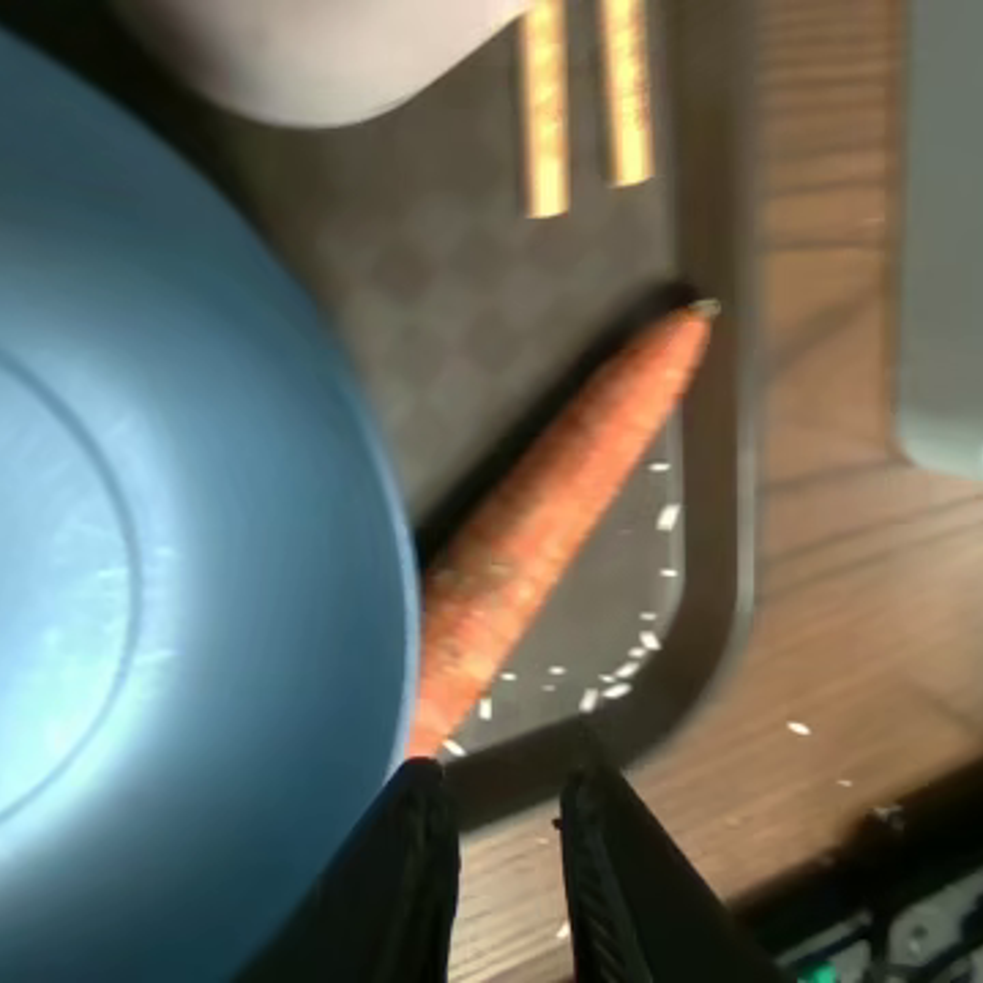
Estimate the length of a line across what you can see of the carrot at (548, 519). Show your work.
Real size ≈ 2.2 cm
Opposite edges: (498, 486), (582, 542)
Size in pixels = √((582 - 498)² + (542 - 486)²) = 101 px
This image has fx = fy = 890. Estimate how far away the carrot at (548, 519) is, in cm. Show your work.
Distance from the camera = focal length × real size / size in pixels = 890 × 2.2 / 101 = 19.4 cm
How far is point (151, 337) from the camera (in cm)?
15.6
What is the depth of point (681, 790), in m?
0.266
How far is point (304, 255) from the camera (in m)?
0.174
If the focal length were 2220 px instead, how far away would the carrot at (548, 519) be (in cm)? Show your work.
Distance from the camera = focal length × real size / size in pixels = 2220 × 2.2 / 101 = 48.4 cm
